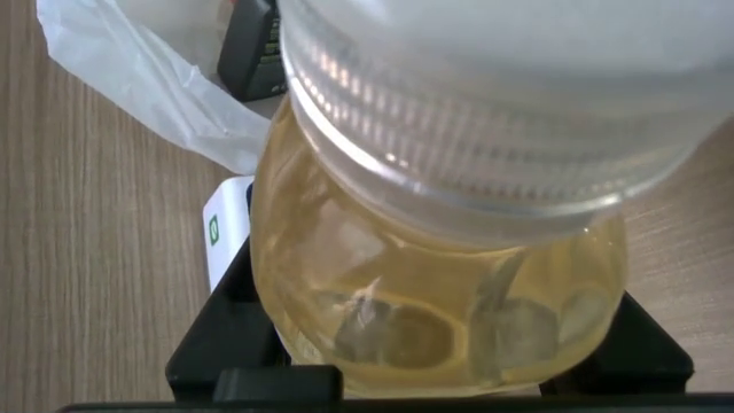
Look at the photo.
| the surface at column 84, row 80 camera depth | 9.6in |
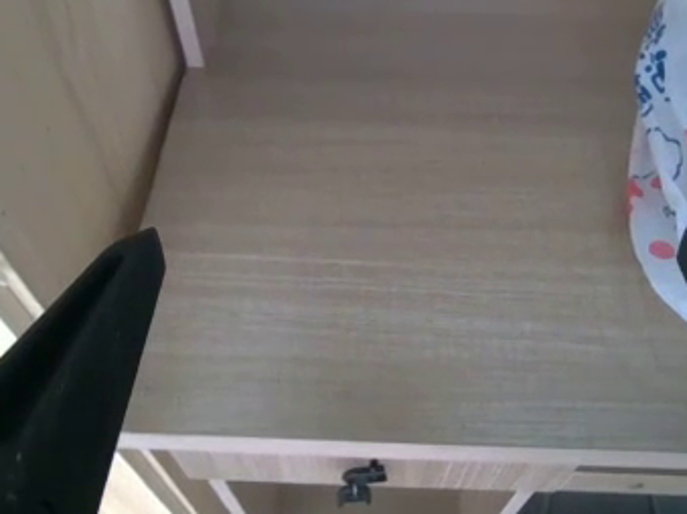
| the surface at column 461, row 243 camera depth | 18.6in |
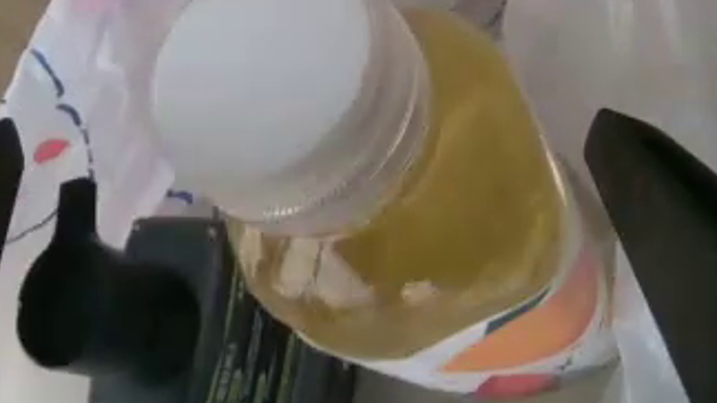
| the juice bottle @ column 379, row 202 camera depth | 4.3in |
